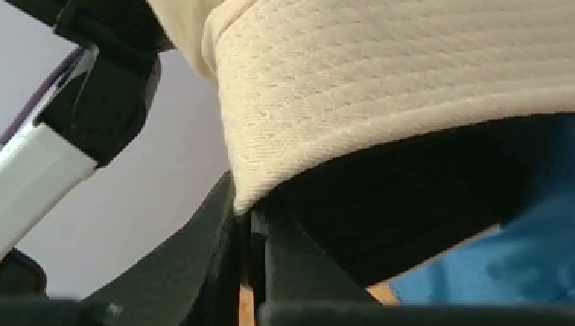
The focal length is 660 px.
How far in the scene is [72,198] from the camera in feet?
3.034

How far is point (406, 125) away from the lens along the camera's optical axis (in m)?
0.119

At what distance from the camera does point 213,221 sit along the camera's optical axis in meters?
0.111

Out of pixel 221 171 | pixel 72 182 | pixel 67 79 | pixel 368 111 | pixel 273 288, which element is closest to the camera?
pixel 273 288

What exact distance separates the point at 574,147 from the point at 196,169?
774 millimetres

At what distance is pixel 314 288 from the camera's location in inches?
3.31

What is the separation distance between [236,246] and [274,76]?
0.042m

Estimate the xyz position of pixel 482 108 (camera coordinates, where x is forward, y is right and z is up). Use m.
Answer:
(0.123, 0.037, 0.010)

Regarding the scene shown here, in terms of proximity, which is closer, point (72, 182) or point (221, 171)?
point (72, 182)

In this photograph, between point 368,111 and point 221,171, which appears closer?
point 368,111

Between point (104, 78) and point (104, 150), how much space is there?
2.14 inches

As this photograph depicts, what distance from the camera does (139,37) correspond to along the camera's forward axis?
15.74 inches

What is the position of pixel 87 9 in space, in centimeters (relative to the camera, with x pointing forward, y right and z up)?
(38.5, -12.0, 9.2)

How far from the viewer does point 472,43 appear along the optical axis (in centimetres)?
13.1

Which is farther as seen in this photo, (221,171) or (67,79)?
(221,171)

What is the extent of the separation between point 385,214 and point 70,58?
33.1 centimetres

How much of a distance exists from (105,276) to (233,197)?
90.2 centimetres

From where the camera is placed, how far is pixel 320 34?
132 mm

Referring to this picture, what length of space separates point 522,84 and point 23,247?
926mm

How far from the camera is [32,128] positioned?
431 millimetres

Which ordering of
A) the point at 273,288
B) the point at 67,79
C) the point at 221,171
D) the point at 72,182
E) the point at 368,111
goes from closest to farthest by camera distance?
the point at 273,288 < the point at 368,111 < the point at 67,79 < the point at 72,182 < the point at 221,171

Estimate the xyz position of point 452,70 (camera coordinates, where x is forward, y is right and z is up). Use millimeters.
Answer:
(126, 32, 18)

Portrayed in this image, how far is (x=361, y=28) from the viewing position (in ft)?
0.434
